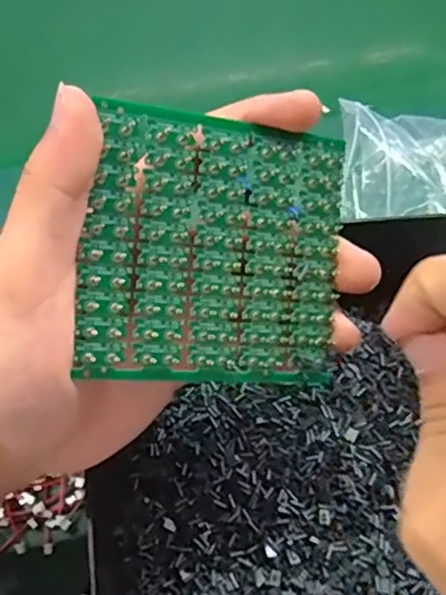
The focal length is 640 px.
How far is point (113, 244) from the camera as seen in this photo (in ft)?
0.614

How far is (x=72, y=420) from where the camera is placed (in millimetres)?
195

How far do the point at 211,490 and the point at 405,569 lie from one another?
0.283ft

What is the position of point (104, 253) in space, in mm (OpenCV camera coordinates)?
(-35, -13, 186)

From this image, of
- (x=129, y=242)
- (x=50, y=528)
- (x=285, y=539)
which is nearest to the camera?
(x=129, y=242)

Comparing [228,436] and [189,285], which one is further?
[228,436]

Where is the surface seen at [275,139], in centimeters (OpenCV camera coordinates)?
(1.7, -5.2, 20.9)

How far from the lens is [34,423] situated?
18.4 centimetres

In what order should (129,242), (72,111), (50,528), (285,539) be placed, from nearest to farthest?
(72,111)
(129,242)
(285,539)
(50,528)

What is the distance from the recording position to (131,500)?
0.285 meters

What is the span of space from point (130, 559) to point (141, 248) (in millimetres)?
154

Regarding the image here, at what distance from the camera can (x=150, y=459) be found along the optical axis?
29.0cm

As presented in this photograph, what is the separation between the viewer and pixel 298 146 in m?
0.212

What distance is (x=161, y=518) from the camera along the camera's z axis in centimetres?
27.9

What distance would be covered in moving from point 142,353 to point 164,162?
58 mm

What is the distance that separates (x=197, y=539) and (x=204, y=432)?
0.151ft

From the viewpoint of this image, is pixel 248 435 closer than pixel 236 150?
No

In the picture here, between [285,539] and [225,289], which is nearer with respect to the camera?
[225,289]

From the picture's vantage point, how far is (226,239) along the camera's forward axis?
0.202 m

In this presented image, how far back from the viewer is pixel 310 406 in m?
0.295

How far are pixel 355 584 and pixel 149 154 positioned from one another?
7.64 inches

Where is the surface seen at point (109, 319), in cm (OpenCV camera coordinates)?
(-3.4, 0.7, 18.7)

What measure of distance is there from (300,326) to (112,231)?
0.233ft
